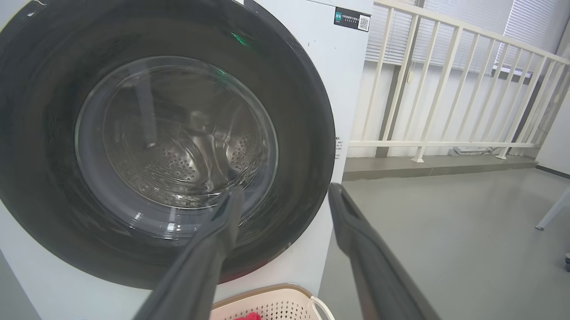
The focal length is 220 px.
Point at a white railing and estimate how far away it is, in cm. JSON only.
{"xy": [432, 139], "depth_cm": 158.6}
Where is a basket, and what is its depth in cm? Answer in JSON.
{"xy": [283, 301], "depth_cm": 49.1}
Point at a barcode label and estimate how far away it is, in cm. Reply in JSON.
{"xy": [365, 19], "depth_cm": 29.8}
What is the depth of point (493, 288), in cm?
77.2
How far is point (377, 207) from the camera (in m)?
1.164
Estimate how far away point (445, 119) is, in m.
1.541
